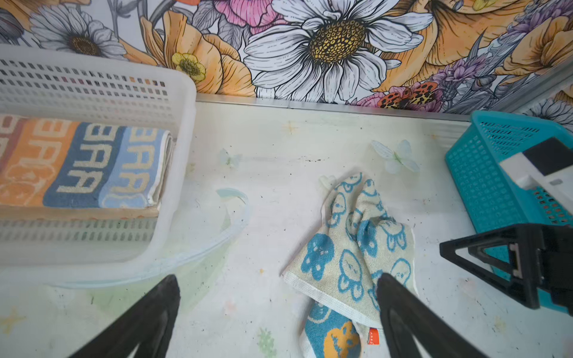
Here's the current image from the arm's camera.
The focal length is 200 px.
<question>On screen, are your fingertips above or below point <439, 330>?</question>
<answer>Above</answer>
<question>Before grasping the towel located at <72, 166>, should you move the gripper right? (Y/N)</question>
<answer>N</answer>
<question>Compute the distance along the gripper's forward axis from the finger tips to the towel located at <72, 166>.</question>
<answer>195 mm</answer>
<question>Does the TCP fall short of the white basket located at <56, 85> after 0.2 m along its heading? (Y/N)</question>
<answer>Y</answer>
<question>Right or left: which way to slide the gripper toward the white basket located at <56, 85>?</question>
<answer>Left</answer>
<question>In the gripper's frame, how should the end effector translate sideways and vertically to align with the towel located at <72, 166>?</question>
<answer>283 mm to the left, 30 mm down</answer>
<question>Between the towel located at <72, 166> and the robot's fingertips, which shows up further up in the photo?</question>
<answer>The towel located at <72, 166></answer>
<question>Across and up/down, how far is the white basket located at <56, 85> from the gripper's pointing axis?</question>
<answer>325 mm to the left, 62 mm up</answer>
